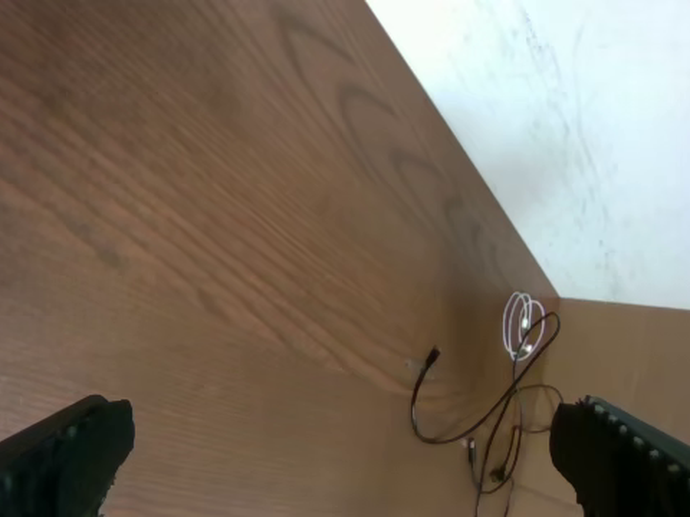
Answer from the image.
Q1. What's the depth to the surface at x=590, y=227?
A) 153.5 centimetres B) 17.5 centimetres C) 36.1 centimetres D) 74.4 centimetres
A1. D)

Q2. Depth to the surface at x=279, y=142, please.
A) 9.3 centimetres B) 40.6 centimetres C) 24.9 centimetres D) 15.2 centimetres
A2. B)

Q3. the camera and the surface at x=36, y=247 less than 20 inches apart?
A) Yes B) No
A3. A)

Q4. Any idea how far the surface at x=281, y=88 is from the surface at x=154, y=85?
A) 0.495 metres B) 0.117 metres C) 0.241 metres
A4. B)

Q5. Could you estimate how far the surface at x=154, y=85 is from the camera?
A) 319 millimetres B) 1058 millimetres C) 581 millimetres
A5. A)

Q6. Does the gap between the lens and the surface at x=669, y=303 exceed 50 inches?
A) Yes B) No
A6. B)

